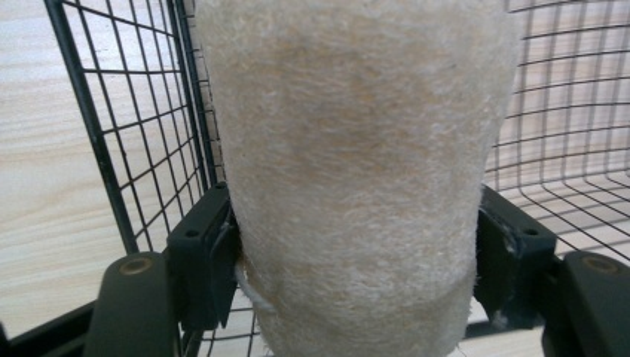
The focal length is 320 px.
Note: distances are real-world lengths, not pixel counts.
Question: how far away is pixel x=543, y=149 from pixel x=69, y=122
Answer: Pixel x=543, y=149 lies at a distance from pixel x=69, y=122 of about 23.8 cm.

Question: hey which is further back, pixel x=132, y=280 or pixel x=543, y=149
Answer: Checking pixel x=132, y=280 against pixel x=543, y=149, the farther from the camera turns out to be pixel x=543, y=149.

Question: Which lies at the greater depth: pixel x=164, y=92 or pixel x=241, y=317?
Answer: Out of pixel x=164, y=92 and pixel x=241, y=317, the one further from the camera is pixel x=241, y=317.

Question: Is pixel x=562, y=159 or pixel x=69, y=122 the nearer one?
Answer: Depth-wise, of pixel x=562, y=159 and pixel x=69, y=122, the nearer is pixel x=69, y=122.

